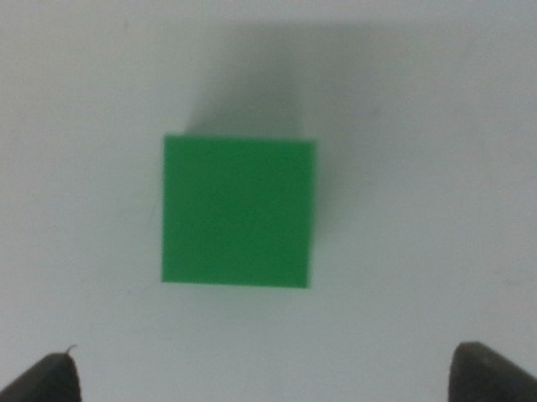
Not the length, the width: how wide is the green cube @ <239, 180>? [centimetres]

4.8

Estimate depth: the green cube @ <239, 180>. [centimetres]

19.6

